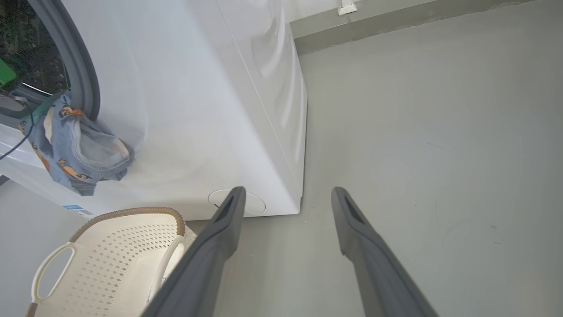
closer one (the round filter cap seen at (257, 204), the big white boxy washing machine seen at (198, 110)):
big white boxy washing machine
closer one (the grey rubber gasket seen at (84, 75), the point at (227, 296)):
grey rubber gasket seen at (84, 75)
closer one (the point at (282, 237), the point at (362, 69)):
point at (282, 237)
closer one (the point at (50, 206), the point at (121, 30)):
point at (121, 30)
